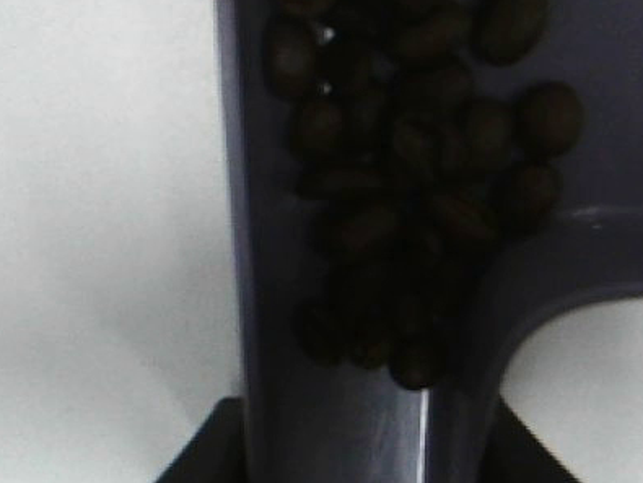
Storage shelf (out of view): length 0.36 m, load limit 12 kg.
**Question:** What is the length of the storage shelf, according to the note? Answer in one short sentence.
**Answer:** The storage shelf is 0.36 m long.

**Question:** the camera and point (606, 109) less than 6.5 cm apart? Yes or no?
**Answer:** No

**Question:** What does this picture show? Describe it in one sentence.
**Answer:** A dark, scoop-like container with dark brown coffee beans in it is seen from above against a pale surface, with black gripper parts at the bottom edge.

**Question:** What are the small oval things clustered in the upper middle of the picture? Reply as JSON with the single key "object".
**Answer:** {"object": "coffee beans"}

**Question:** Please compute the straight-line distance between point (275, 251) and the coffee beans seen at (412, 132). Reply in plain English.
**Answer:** The straight-line distance between point (275, 251) and the coffee beans seen at (412, 132) is 2.7 cm.

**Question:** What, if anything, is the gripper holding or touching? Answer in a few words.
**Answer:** The narrow end of a dark scoop

